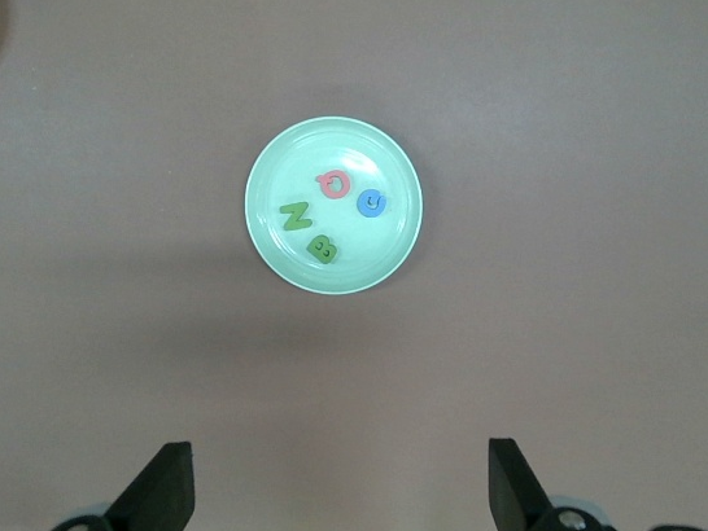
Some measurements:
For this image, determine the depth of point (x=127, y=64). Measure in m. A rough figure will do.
~0.57 metres
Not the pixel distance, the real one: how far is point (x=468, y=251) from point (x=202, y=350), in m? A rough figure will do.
~0.34 metres
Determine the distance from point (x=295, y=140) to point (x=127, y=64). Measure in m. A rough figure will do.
~0.21 metres
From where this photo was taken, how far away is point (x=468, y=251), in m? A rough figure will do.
~0.59 metres
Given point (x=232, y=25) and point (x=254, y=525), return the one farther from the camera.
point (x=254, y=525)
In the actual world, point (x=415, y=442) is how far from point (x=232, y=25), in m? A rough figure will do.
~0.54 metres
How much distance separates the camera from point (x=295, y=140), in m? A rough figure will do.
~0.56 metres
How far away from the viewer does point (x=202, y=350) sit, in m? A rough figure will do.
~0.62 metres
